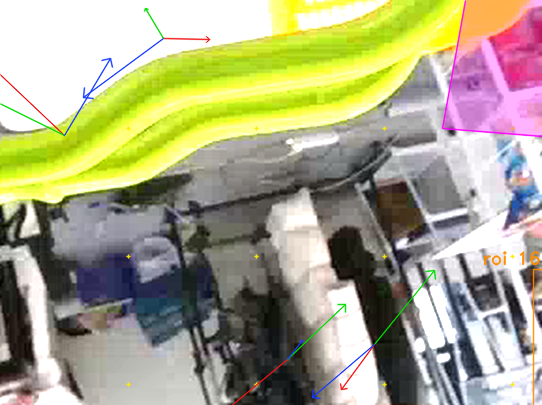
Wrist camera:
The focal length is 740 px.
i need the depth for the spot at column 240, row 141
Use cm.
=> 336 centimetres
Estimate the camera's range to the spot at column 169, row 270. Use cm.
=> 445 centimetres
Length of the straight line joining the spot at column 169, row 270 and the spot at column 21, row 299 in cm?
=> 230 centimetres
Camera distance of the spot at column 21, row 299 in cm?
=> 216 centimetres
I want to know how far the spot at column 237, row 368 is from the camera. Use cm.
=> 345 centimetres
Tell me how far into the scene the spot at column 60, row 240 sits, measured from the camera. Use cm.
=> 390 centimetres
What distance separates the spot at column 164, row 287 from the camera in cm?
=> 444 centimetres
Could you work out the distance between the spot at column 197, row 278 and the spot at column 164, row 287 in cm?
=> 36 centimetres
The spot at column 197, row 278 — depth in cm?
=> 418 centimetres
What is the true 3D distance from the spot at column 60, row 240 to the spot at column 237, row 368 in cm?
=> 121 centimetres
